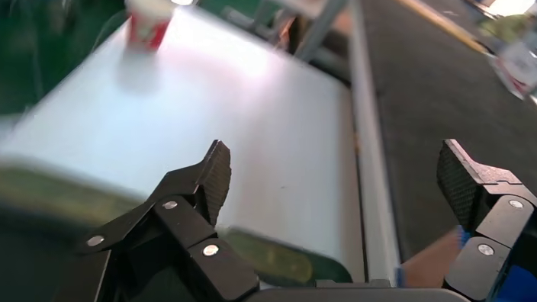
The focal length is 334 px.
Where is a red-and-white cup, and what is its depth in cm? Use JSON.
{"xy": [147, 17], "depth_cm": 61.5}
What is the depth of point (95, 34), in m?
1.696
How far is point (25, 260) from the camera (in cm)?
32.5
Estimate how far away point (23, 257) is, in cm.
32.5
